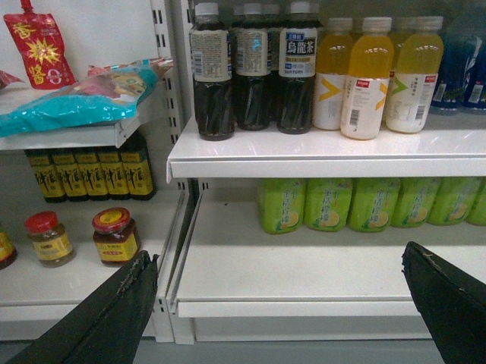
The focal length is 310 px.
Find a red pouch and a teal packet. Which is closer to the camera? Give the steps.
Red pouch: pixel (39, 45), depth ≈ 66.4 cm
Teal packet: pixel (75, 98), depth ≈ 43.5 cm
Compare the depths: 43.5 < 66.4
Closer to the camera: teal packet
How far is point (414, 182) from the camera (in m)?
0.667
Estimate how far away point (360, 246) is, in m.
0.684
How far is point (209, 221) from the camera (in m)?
0.780
